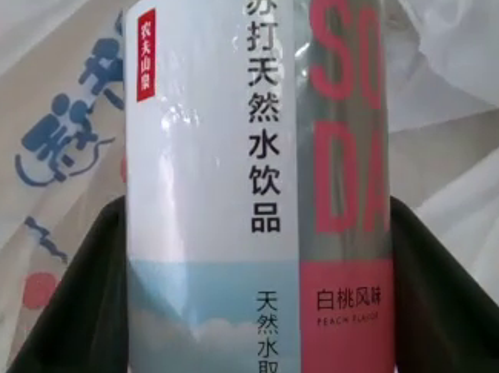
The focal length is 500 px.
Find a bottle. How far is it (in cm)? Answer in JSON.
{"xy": [261, 266], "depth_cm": 8.1}
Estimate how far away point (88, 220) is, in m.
0.220
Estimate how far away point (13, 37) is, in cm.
18.3
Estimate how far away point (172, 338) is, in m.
0.087
